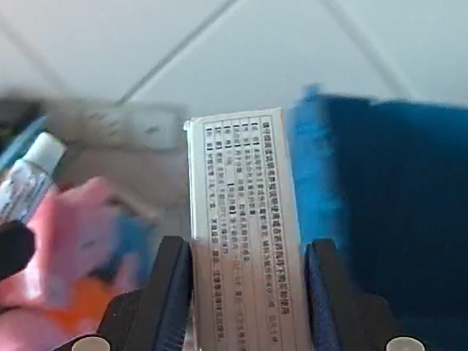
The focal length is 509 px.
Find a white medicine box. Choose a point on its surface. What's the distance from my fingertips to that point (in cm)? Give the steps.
Where the fingertips would meet: pixel (253, 259), depth ≈ 12.9 cm
White medicine box: pixel (247, 256), depth ≈ 10.4 cm
Forward = object depth - fingertip depth = 10.4 - 12.9 = -2.5 cm
Right of the fingertips ≈ -0.1 cm
Down from the fingertips ≈ -0.8 cm
Straight-line distance = √(forward² + right² + down²) = √((-2.5)² + (-0.1)² + (-0.8)²) = 2.6 cm
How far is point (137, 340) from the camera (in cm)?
7.8
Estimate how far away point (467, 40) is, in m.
0.755
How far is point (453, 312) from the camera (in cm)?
59.5
